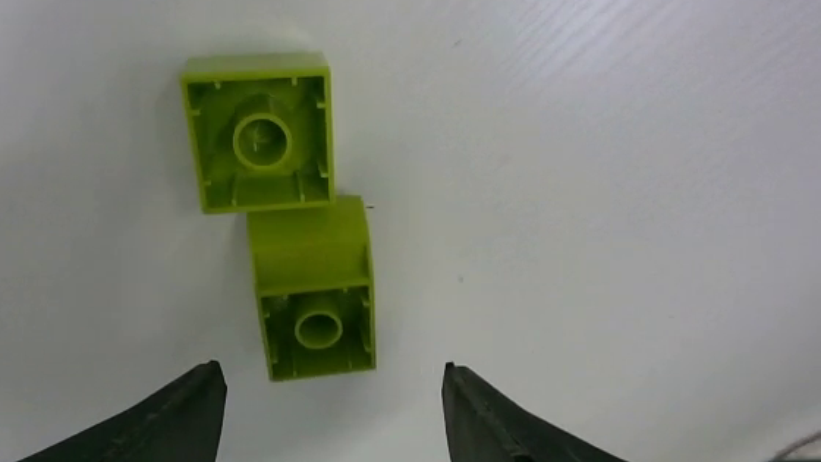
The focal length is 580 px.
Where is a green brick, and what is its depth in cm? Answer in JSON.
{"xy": [258, 112], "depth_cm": 12.9}
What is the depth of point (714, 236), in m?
0.195
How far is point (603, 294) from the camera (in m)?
0.201
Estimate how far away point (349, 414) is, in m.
0.216
